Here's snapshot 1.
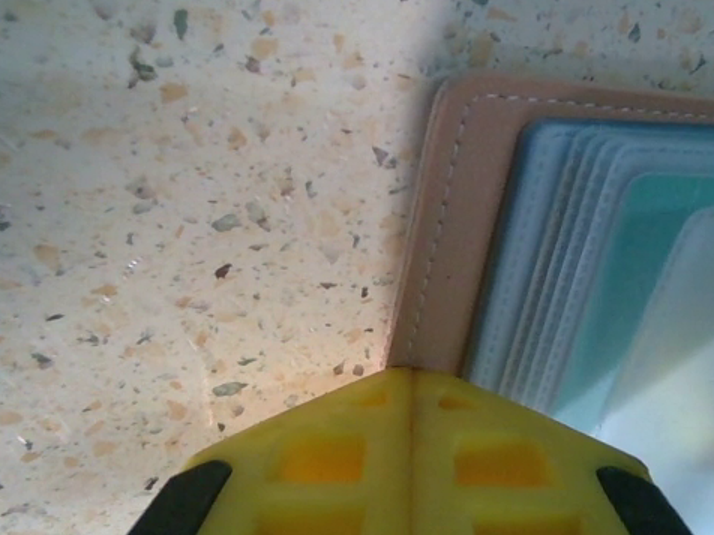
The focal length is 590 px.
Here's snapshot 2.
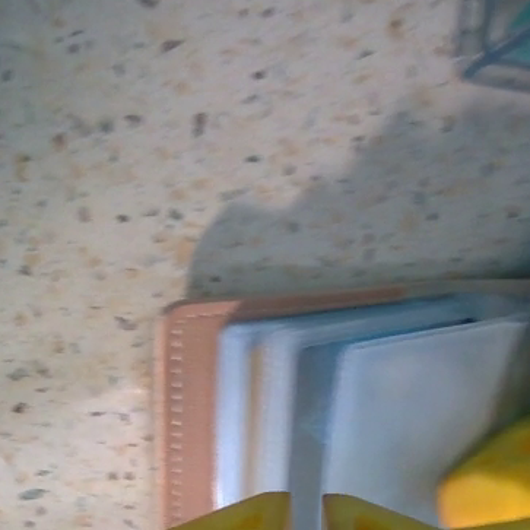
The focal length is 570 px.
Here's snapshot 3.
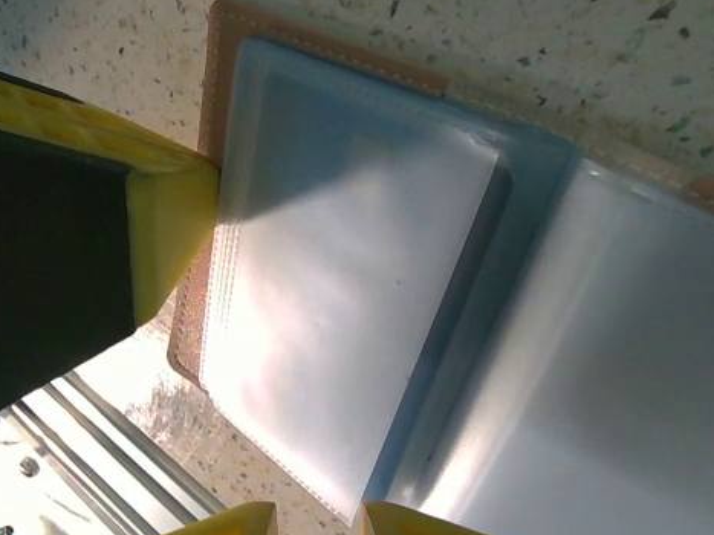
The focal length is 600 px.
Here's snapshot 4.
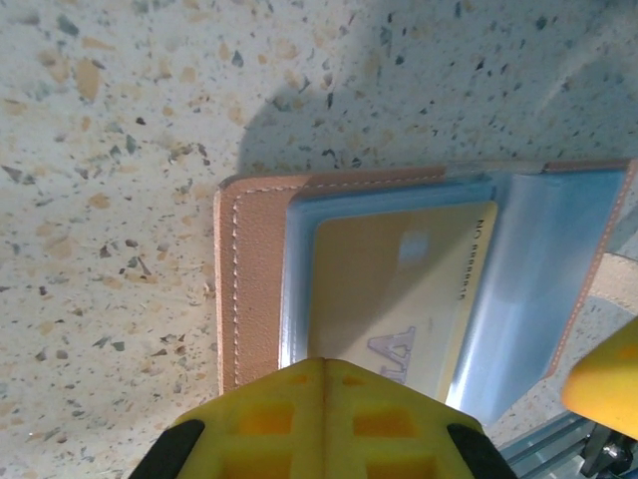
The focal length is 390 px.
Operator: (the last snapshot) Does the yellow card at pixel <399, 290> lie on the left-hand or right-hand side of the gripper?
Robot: Easy: right.
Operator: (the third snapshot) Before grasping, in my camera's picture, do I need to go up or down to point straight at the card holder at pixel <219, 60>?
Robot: Up, in the image.
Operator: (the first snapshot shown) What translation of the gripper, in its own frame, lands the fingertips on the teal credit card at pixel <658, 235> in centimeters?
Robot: Move 4cm to the right, 3cm up and 0cm forward.
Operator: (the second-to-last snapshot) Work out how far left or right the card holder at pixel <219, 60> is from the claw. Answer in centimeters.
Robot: 2cm to the left to line up with the card holder at pixel <219, 60>.
